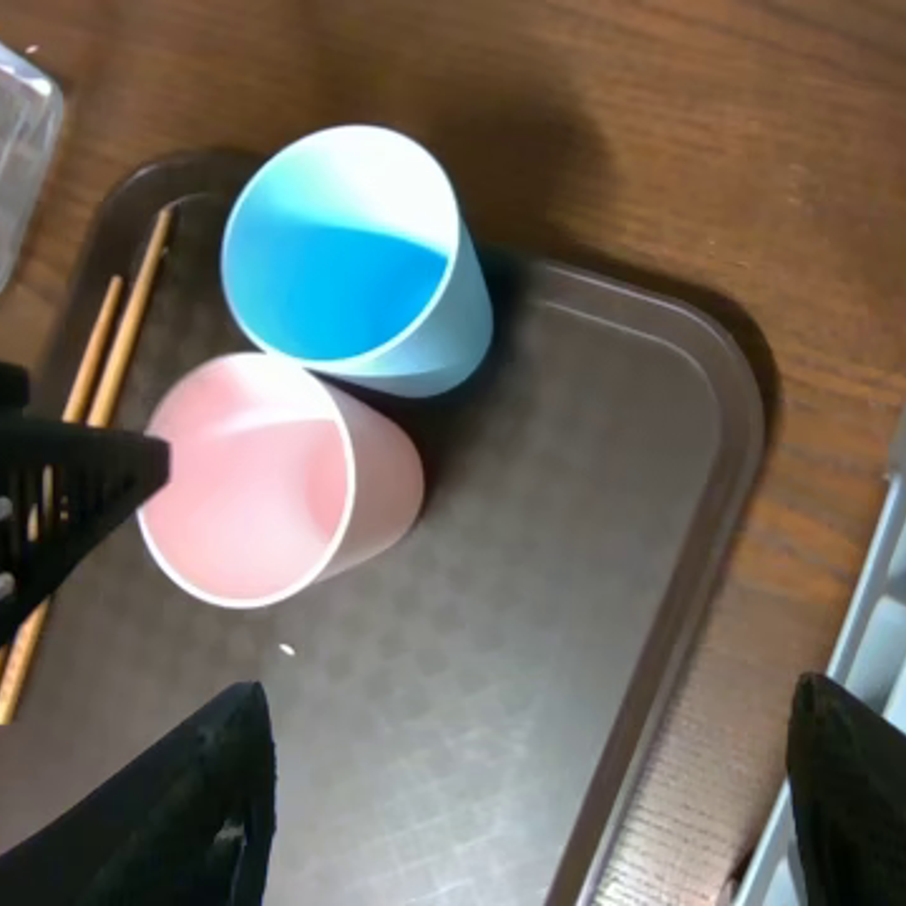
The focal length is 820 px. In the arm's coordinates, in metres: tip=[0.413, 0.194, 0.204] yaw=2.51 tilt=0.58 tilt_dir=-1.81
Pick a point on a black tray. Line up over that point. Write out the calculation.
Black tray: at (471, 683)
Spot straight below the gripper: (678, 606)
Offset right in the image ≈ -0.079 m
Offset up in the image ≈ -0.031 m
Image right, in the arm's axes = (cos(yaw), sin(yaw)) = (cos(2.51), sin(2.51)) = (-0.807, 0.590)
Image up, in the arm's axes = (-sin(yaw), cos(yaw)) = (-0.590, -0.807)
Move = offset right · image right + offset up · image up = -0.079 · (-0.807, 0.590) + (-0.031) · (-0.590, -0.807) = (0.082, -0.022) m
Target = tip + move = (0.413, 0.194) + (0.082, -0.022) = (0.495, 0.172) m
Distance to move = √(0.082² + (-0.022)²) = 0.085 m
Lined up before the move (within 0.02 m)? 0.085 ≥ 0.02, so no
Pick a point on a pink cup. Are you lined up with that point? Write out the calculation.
Pink cup: at (247, 504)
Spot straight below the gripper: (678, 606)
Offset right in the image ≈ -0.138 m
Offset up in the image ≈ 0.034 m
Image right, in the arm's axes = (cos(yaw), sin(yaw)) = (cos(2.51), sin(2.51)) = (-0.807, 0.590)
Image up, in the arm's axes = (-sin(yaw), cos(yaw)) = (-0.590, -0.807)
Move = offset right · image right + offset up · image up = -0.138 · (-0.807, 0.590) + 0.034 · (-0.590, -0.807) = (0.091, -0.109) m
Target = tip + move = (0.413, 0.194) + (0.091, -0.109) = (0.504, 0.085) m
Distance to move = √(0.091² + (-0.109)²) = 0.142 m
Lined up (within 0.02 m)? 0.142 ≥ 0.02, so no
